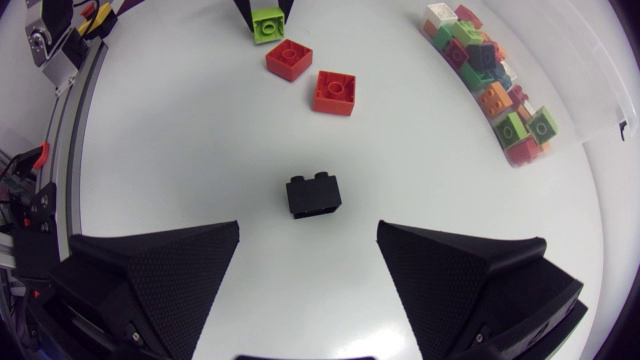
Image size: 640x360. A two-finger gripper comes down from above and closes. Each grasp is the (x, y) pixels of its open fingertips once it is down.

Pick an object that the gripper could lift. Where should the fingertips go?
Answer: [[262, 84], [314, 50]]

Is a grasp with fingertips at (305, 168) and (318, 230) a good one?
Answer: Yes

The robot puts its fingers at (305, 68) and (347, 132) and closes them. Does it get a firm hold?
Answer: No

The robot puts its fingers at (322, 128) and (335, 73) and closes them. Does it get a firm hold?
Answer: Yes

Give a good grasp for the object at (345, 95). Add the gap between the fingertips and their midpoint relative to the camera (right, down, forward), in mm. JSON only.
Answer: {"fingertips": [[302, 94], [364, 104]], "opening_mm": 55, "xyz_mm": [20, -61, 193]}

